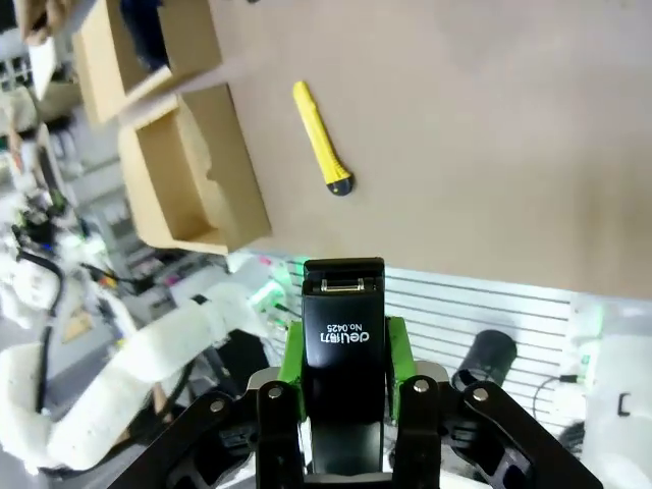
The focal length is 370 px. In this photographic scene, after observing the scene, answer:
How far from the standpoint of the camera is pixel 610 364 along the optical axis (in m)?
0.36

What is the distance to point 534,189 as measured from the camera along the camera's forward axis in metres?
0.30

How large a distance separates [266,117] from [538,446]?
1.570 feet

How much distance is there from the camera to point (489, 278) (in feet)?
1.22

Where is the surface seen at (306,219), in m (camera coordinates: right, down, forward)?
(-0.028, -0.045, 0.513)

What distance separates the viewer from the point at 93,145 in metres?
2.79

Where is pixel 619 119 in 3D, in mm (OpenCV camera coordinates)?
(239, -108, 220)

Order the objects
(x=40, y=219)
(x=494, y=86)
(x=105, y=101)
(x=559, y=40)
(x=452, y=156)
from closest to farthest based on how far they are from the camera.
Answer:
1. (x=559, y=40)
2. (x=494, y=86)
3. (x=452, y=156)
4. (x=105, y=101)
5. (x=40, y=219)

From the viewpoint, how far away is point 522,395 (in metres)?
0.56

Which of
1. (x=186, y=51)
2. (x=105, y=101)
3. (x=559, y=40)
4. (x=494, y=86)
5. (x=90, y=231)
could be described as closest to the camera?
(x=559, y=40)

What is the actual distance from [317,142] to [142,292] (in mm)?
2015

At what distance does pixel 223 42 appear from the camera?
0.46 meters

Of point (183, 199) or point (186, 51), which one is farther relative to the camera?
point (183, 199)

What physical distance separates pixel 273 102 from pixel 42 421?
28.84 inches

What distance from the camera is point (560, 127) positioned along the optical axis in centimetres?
26.0

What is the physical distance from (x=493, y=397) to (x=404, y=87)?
0.32 metres

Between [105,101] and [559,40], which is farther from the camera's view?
[105,101]

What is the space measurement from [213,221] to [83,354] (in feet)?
13.77

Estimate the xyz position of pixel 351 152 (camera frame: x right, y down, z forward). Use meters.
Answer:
(0.029, -0.114, 0.415)

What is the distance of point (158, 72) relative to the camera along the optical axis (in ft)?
1.44

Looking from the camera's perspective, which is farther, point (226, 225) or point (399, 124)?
point (226, 225)

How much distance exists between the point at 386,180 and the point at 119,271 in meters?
2.10

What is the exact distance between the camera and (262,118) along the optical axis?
1.569 feet
